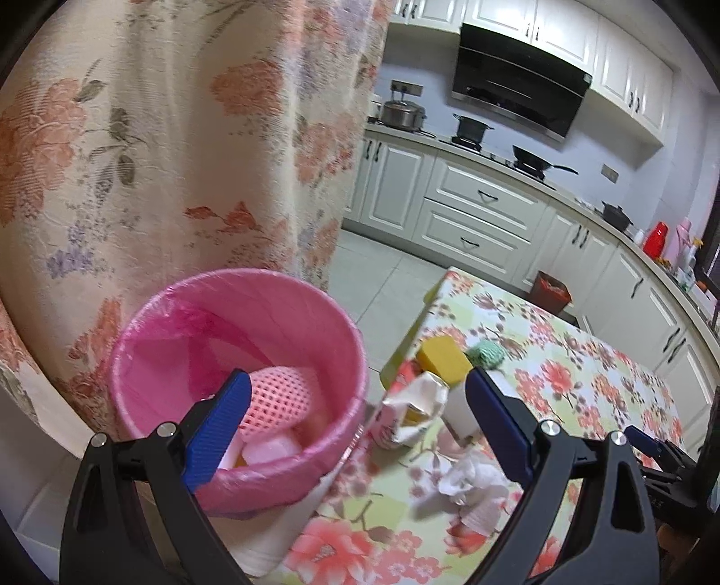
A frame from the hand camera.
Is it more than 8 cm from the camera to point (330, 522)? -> yes
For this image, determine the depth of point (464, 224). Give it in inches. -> 62.7 in
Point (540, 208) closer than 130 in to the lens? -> yes
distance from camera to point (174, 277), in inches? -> 10.6 in
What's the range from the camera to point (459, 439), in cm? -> 26.2 cm
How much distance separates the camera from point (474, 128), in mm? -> 1440 mm
